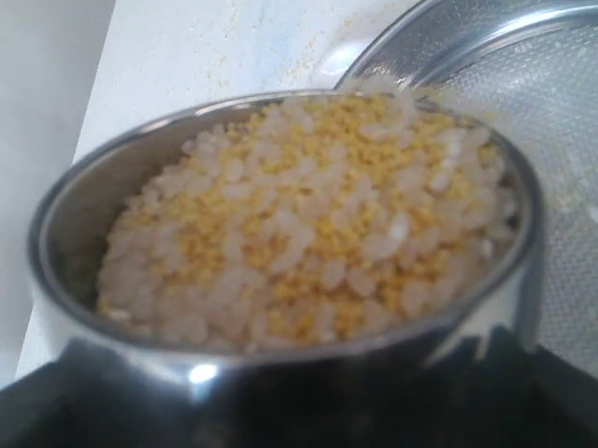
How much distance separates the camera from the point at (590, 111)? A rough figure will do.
approx. 21 cm
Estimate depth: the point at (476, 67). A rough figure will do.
approx. 24 cm
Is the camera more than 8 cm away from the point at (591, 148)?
yep
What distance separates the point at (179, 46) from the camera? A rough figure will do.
approx. 45 cm
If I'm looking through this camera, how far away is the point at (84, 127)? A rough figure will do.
approx. 53 cm
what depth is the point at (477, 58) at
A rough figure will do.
approx. 24 cm
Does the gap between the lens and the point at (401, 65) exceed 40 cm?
nope
